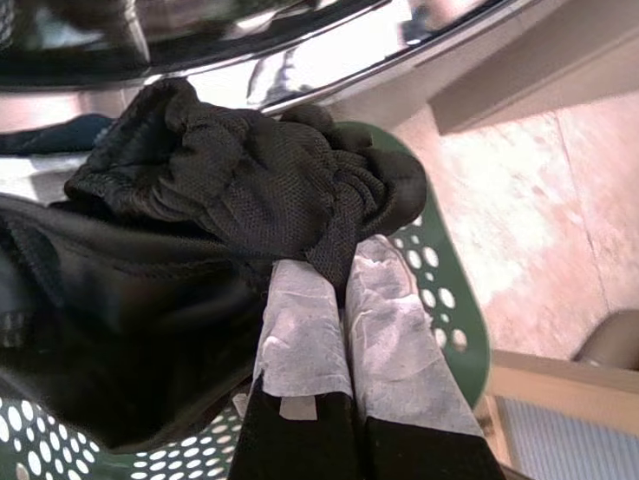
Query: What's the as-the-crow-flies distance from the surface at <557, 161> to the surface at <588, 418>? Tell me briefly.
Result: 19.8 inches or so.
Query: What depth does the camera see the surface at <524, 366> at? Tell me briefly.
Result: Roughly 25.3 inches.
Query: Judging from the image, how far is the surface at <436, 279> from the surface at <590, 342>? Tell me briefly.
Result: About 20.0 inches.
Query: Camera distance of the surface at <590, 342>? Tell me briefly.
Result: 35.5 inches, roughly.
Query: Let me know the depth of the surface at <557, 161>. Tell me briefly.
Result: Close to 36.8 inches.
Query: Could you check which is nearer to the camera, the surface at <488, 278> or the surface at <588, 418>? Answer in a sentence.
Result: The closer one is the surface at <588, 418>.
